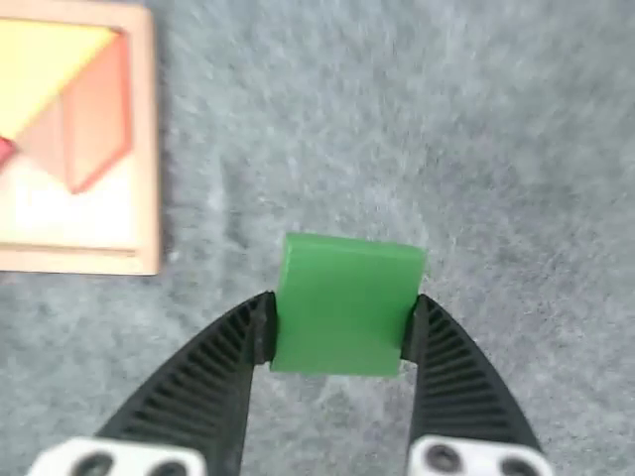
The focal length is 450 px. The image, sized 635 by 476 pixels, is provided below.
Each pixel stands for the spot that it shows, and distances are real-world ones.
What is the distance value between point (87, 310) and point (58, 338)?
23mm

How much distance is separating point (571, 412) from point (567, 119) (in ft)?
0.569

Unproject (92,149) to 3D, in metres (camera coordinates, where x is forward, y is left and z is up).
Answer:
(0.210, 0.109, 0.042)

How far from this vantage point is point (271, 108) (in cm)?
21.8

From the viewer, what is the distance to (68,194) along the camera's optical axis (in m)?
0.217

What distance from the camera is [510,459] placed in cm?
7.3

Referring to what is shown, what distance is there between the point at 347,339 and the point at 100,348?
17.3 cm

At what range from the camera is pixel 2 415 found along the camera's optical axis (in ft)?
0.808

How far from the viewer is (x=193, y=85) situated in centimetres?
21.3

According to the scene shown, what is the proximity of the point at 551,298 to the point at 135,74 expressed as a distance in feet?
0.805

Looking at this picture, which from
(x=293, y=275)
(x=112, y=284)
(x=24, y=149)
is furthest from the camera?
(x=112, y=284)

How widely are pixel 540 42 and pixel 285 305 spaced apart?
189 mm

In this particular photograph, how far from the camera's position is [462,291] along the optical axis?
9.80 inches

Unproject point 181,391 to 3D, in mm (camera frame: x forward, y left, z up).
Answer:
(90, 29, -31)

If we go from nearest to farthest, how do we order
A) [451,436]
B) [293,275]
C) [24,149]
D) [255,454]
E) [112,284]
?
[451,436]
[293,275]
[24,149]
[112,284]
[255,454]

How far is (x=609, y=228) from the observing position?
24.6cm

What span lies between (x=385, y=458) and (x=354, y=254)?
200mm

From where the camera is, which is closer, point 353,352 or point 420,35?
point 353,352

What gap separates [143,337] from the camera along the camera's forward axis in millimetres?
242

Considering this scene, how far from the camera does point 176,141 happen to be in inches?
8.59

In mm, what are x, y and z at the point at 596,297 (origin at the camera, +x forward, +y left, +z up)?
(255, -154, -33)

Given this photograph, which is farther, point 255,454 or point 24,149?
point 255,454

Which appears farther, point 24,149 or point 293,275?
point 24,149
